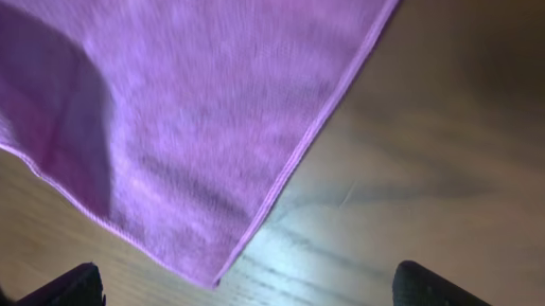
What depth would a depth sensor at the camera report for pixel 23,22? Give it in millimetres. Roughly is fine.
It's about 217 mm away.
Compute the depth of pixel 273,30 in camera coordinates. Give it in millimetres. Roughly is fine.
Depth: 178 mm.
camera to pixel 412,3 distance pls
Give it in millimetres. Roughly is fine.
Close to 159 mm.
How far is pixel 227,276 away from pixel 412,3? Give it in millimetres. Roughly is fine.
Estimated: 178 mm.
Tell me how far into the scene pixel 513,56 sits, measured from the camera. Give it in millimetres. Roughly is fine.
152 mm from the camera.
